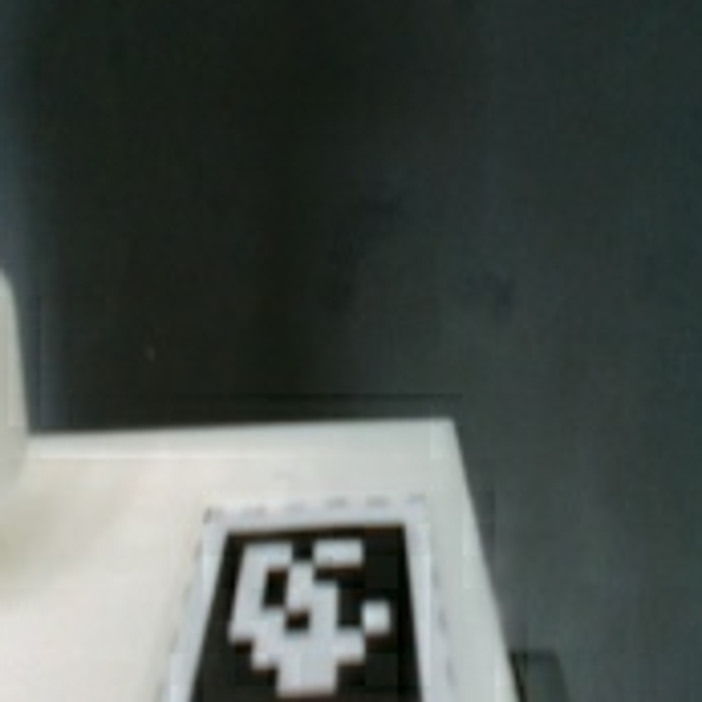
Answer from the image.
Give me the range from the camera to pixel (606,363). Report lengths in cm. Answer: 14.1 centimeters or so.
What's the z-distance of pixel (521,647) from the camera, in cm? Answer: Roughly 15.3 centimeters.
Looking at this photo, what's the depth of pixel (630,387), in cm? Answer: The depth is 14.2 centimeters.
